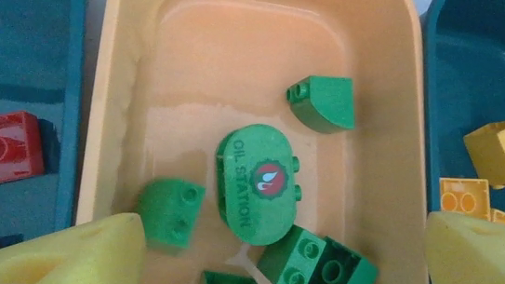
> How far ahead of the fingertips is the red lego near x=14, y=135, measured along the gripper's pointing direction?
approximately 8.2 cm
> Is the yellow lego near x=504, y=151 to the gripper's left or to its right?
right
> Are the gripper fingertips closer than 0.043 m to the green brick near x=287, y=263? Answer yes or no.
no
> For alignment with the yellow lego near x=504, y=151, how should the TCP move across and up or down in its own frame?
15.2 cm right, 7.1 cm down
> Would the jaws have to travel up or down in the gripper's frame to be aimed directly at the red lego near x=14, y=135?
down
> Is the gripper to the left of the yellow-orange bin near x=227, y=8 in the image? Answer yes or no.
no
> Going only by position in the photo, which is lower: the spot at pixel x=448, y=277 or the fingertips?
the spot at pixel x=448, y=277
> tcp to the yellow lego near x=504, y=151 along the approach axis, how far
approximately 13.6 cm
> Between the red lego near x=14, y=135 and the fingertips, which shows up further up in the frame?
the red lego near x=14, y=135
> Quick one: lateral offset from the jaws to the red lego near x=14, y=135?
13.1 cm left
